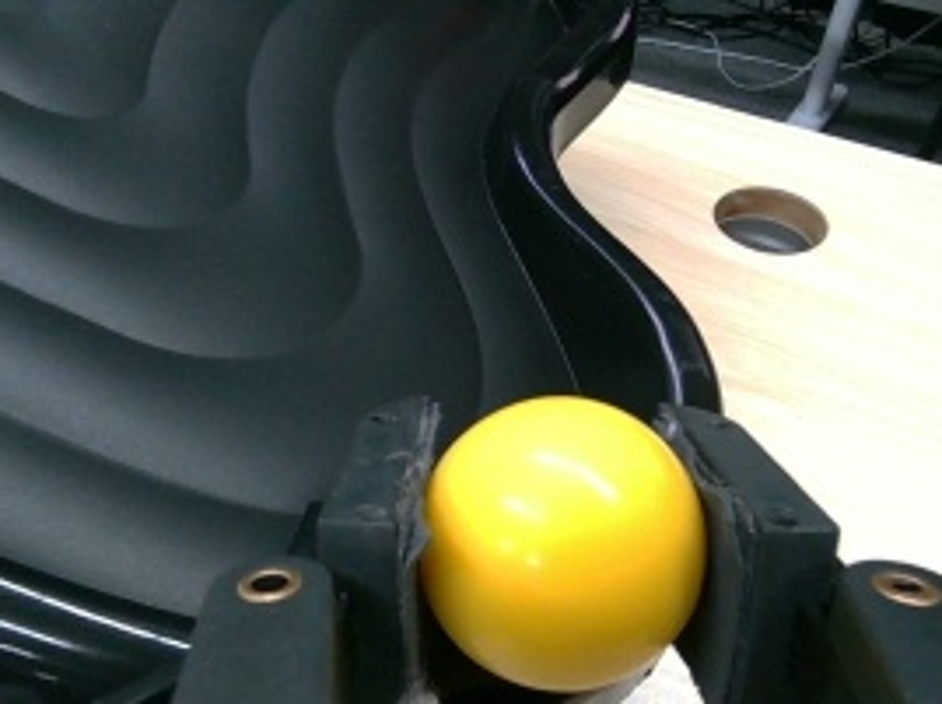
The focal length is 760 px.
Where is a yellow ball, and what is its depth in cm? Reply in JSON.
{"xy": [565, 555], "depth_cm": 7.7}
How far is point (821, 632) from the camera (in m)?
0.073
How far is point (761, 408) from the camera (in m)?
0.269
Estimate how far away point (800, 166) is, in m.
0.366
